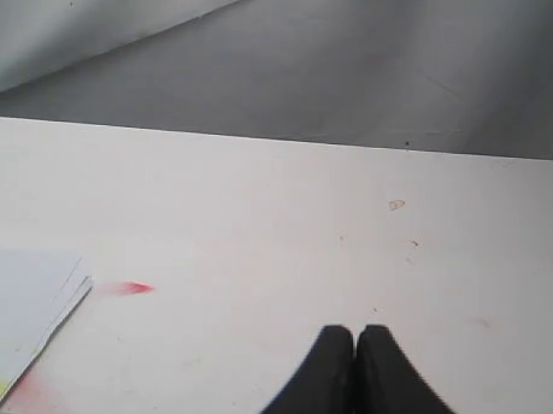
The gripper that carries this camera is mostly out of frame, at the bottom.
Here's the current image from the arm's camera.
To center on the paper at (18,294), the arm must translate left.
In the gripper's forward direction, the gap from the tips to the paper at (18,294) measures 27.4 centimeters.
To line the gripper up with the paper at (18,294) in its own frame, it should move 22.4 centimeters left and 11.0 centimeters down.
